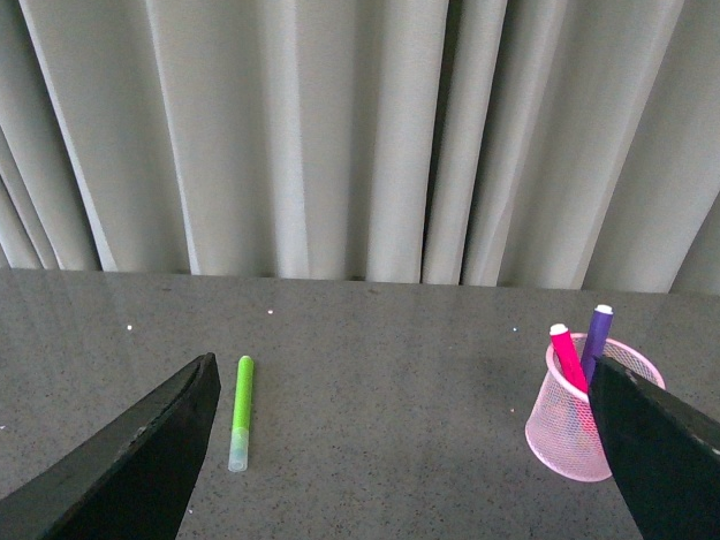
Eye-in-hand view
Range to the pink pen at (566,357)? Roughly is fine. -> approx. 364 mm
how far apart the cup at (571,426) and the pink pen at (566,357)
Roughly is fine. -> approx. 59 mm
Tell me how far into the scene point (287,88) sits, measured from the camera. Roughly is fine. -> approx. 526 mm
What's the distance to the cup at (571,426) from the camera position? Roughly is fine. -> approx. 372 mm
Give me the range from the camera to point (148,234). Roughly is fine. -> approx. 654 mm
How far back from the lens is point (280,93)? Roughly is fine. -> approx. 539 mm
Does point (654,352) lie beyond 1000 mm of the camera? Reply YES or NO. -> NO
